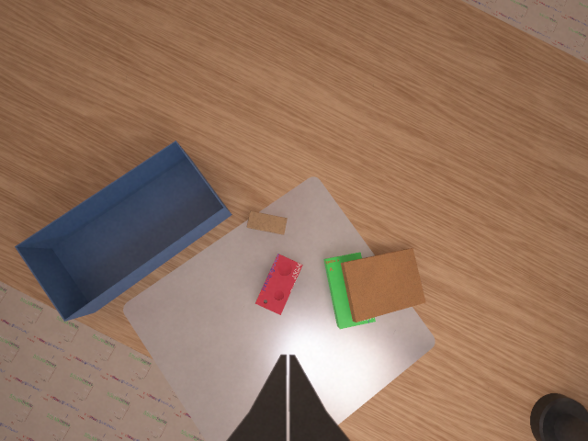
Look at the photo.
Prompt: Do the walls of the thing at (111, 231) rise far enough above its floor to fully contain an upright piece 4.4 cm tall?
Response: Yes.

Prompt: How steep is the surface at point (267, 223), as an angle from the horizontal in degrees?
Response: 0 deg.

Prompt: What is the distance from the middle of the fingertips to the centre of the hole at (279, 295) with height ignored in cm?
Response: 1.1 cm.

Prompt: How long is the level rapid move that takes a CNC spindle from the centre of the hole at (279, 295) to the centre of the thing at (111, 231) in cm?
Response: 24.1 cm.

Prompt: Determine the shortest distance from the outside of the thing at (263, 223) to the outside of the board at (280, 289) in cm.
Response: 3.2 cm.

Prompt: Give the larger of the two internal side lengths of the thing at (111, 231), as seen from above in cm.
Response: 25.5 cm.

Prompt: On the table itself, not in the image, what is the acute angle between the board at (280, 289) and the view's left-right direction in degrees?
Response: 66 deg.

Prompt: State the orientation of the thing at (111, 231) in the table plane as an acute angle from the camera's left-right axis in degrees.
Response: 37 deg.

